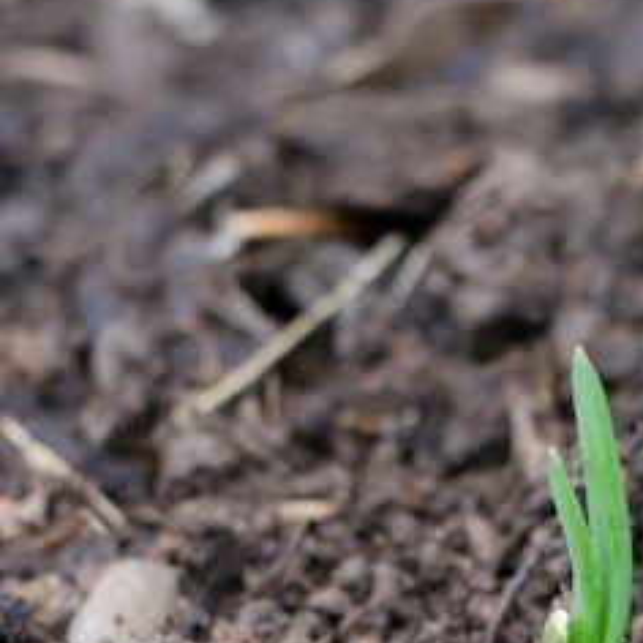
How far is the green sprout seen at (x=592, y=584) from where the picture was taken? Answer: Somewhere near 28.2 cm.
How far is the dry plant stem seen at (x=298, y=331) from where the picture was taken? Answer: Somewhere near 37.9 cm.
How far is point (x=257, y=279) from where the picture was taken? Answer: Somewhere near 39.0 cm.
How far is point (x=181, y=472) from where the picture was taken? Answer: Somewhere near 35.4 cm.
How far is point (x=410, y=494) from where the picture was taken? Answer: Somewhere near 35.2 cm.
